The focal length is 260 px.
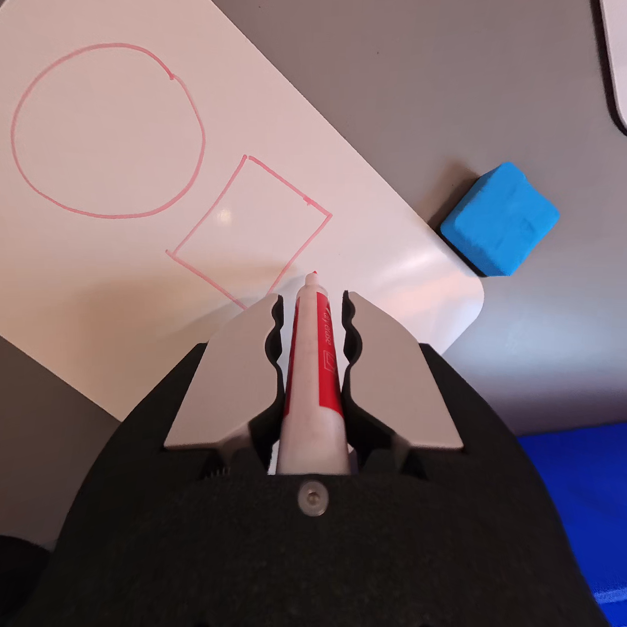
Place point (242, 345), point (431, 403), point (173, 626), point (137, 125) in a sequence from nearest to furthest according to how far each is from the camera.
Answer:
point (173, 626) < point (431, 403) < point (242, 345) < point (137, 125)

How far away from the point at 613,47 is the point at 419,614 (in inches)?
11.87

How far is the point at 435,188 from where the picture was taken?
0.566 ft

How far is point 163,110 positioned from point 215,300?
115mm

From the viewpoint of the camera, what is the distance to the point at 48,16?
0.478 ft

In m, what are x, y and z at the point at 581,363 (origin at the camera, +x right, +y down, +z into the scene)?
(0.198, 0.037, 0.195)

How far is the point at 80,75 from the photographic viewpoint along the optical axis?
150mm

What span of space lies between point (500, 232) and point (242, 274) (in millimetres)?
160

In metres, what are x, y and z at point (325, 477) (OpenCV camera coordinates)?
(0.002, 0.033, 0.052)

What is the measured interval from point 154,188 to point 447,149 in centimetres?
18.6

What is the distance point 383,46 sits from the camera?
160 millimetres

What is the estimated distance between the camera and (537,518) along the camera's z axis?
0.164 feet

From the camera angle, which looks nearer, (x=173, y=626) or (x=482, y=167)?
(x=173, y=626)

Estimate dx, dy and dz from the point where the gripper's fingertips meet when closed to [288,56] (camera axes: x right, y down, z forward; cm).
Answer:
(-1.4, -14.5, 1.3)

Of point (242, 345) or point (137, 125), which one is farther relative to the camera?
point (137, 125)

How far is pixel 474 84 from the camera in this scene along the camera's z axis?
0.167 meters

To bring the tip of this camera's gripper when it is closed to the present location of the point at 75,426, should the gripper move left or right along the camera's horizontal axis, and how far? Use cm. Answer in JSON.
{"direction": "left", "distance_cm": 15.7}

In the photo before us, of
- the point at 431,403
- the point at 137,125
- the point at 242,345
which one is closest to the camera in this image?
the point at 431,403

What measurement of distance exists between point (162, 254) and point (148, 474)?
0.470 feet

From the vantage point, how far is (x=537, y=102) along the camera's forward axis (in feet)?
0.559

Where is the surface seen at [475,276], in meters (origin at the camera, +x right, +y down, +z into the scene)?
(0.111, -0.026, 0.181)

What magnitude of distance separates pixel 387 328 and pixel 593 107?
0.223 m

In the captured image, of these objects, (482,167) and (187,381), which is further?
(482,167)

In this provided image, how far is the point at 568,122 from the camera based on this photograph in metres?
0.173

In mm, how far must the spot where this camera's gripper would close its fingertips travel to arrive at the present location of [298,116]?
115

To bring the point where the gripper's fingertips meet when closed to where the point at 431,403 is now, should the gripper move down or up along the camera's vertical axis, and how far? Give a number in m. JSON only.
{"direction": "down", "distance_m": 0.033}

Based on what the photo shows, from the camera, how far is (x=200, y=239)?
0.166 metres
